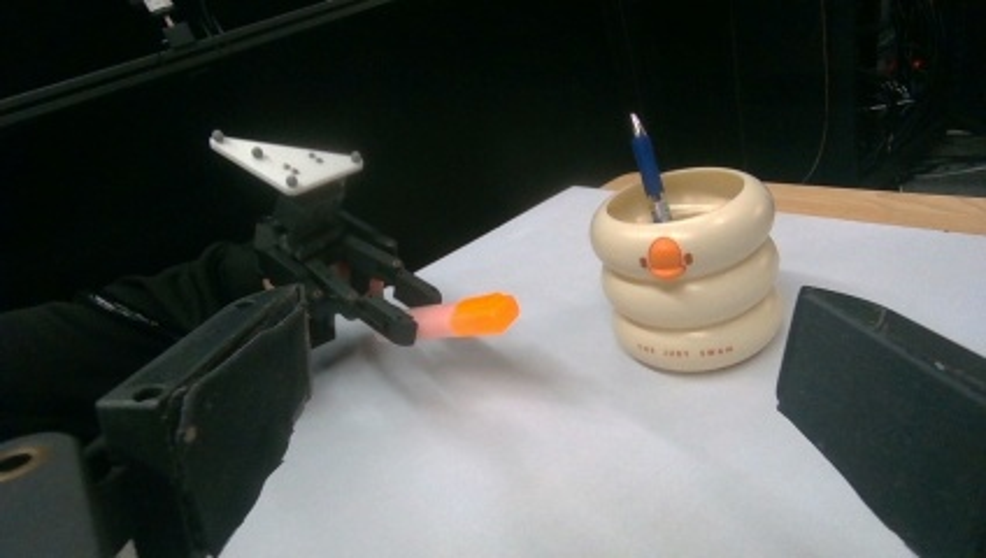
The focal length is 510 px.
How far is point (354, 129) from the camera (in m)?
1.142
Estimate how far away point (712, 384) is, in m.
0.290
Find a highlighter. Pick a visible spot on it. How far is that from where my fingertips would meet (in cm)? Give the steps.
Where the fingertips would meet: at (532, 307), depth ≈ 11.2 cm
Highlighter: at (466, 315), depth ≈ 30.1 cm
Ahead = object depth − fingertip depth = 30.1 − 11.2 = 18.9 cm
Right of the fingertips ≈ -2.4 cm
Down from the fingertips ≈ 1.5 cm
Total distance = √(ahead² + right² + down²) = √(18.9² + (-2.4)² + 1.5²) = 19.1 cm
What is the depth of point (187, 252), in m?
1.024
